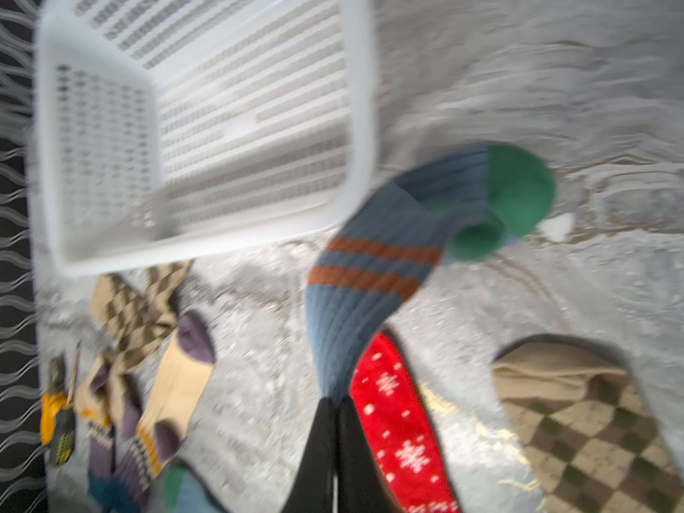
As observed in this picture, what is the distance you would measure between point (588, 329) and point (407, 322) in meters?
0.12

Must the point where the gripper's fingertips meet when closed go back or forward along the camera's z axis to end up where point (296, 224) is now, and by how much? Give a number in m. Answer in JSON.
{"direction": "forward", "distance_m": 0.065}

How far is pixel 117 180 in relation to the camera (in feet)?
1.09

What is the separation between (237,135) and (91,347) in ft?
1.33

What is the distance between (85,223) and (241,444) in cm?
27.9

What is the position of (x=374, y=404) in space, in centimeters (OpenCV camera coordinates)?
(2.8, 11.9, 25.0)

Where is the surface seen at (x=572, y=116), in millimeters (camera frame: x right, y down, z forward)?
(154, -87, 191)

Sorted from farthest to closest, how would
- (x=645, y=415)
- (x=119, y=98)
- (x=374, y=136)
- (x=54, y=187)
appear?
1. (x=119, y=98)
2. (x=54, y=187)
3. (x=645, y=415)
4. (x=374, y=136)

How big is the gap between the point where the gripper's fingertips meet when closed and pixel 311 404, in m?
0.20

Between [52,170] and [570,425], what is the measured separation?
0.49 m

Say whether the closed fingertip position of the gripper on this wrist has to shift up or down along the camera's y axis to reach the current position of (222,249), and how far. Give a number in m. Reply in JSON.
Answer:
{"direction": "up", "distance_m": 0.054}

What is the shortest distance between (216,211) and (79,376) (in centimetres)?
39.4

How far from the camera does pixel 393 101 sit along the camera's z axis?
0.24 metres

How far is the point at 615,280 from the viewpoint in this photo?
7.22 inches

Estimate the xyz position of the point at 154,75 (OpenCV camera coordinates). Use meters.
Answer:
(-0.240, -0.216, 0.364)

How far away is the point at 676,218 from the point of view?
0.562 ft

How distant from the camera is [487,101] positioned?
212mm

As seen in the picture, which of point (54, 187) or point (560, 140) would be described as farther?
point (54, 187)

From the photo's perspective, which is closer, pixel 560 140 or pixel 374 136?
pixel 374 136

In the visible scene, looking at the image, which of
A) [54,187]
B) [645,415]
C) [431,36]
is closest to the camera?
[645,415]

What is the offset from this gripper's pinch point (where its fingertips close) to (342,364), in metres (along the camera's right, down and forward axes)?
(0.000, -0.017, -0.002)

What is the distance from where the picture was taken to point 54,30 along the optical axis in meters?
0.30

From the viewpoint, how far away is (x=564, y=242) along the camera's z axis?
0.19 metres

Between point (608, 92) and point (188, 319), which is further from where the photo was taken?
point (188, 319)

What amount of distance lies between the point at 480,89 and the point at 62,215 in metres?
0.41

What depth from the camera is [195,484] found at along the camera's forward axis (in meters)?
0.35

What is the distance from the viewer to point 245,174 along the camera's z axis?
0.31 m
